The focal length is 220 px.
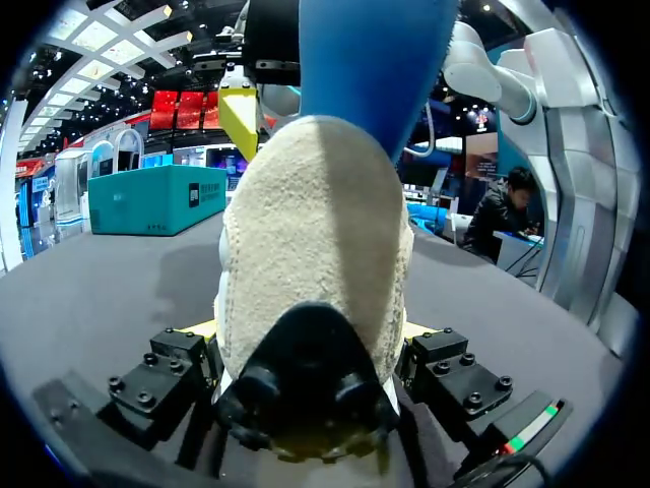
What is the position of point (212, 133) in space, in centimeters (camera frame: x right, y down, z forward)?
(-268.1, -278.8, 448.2)

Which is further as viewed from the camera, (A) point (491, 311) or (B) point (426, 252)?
(B) point (426, 252)

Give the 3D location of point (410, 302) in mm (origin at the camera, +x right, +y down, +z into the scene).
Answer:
(93, 59, 196)

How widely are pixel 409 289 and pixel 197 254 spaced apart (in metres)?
0.288

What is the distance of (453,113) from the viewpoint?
3.406 metres

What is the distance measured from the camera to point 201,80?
376.7 centimetres

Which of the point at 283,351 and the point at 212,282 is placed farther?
the point at 212,282

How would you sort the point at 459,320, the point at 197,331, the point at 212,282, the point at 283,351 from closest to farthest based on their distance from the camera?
the point at 283,351 < the point at 197,331 < the point at 459,320 < the point at 212,282

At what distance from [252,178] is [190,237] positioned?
373mm

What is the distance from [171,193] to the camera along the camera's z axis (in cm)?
33.2

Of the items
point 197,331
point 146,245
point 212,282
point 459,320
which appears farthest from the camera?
point 146,245

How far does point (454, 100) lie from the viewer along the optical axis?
330.5 cm

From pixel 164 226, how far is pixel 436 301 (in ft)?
1.512

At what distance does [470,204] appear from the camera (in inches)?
157.11

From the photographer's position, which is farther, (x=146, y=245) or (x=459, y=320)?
(x=146, y=245)

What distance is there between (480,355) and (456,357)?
0.311 ft

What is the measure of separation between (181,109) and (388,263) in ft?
21.059

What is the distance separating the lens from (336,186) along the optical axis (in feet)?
0.191

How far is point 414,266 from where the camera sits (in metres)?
0.288

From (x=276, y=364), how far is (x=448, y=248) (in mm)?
442

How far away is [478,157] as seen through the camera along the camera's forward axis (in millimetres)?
3711

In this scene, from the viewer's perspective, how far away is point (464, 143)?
156.28 inches

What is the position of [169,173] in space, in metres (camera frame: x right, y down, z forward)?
(-0.277, -0.130, 0.314)
